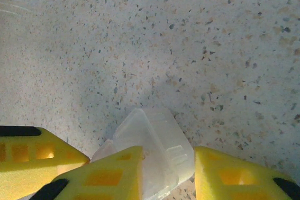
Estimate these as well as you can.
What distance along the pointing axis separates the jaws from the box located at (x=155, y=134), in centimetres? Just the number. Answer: 0.7
